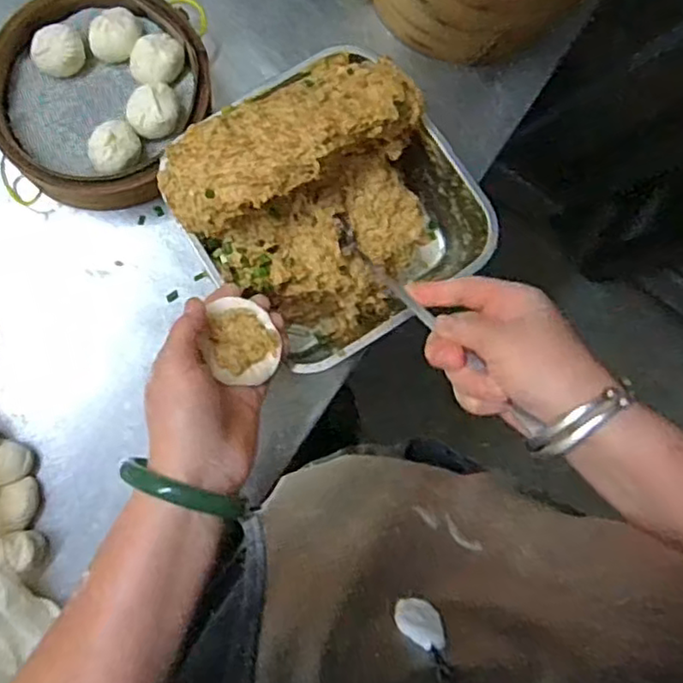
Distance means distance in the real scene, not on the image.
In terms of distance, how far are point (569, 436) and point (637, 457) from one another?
0.030 m

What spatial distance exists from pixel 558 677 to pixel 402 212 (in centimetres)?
33.4

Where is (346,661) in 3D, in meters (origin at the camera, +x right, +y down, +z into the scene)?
(-0.002, 0.102, 0.239)

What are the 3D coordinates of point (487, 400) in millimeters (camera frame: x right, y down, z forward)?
(78, 29, 406)

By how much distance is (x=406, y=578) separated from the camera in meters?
0.284

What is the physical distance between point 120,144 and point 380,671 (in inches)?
14.71

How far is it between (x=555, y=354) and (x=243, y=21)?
0.380 metres

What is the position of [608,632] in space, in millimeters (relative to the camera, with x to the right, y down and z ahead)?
(84, 93, 256)

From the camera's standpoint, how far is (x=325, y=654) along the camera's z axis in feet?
0.794

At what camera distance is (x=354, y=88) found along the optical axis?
1.376 ft

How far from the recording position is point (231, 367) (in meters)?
0.412

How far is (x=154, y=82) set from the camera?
455 mm

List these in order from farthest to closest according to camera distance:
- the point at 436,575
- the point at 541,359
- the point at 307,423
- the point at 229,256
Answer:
the point at 307,423, the point at 229,256, the point at 541,359, the point at 436,575

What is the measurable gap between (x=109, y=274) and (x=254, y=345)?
27.1cm

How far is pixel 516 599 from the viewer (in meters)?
0.279

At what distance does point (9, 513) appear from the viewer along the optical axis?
0.470 meters

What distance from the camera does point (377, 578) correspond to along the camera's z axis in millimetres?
281

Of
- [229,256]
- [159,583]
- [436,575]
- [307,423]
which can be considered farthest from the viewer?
[307,423]

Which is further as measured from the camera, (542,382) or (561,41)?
(561,41)

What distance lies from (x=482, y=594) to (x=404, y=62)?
0.446 meters

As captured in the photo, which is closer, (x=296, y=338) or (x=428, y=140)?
(x=428, y=140)

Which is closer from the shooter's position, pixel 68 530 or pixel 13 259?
pixel 68 530

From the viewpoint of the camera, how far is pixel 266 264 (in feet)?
1.532
